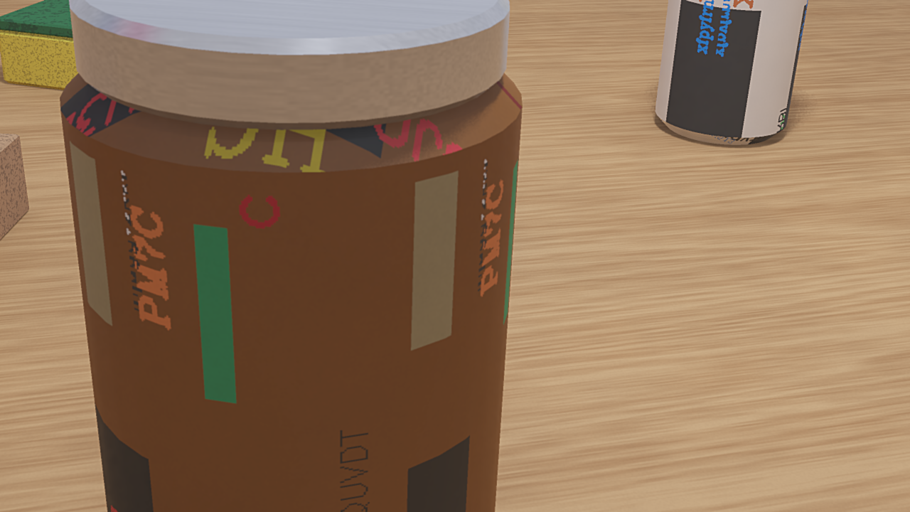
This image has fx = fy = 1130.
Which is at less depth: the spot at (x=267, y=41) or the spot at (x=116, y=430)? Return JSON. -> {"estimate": "spot at (x=267, y=41)"}
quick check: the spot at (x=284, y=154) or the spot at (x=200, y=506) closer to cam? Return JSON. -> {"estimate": "spot at (x=284, y=154)"}
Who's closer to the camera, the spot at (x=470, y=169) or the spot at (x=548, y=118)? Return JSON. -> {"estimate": "spot at (x=470, y=169)"}
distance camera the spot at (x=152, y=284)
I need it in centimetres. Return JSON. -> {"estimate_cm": 19.1}
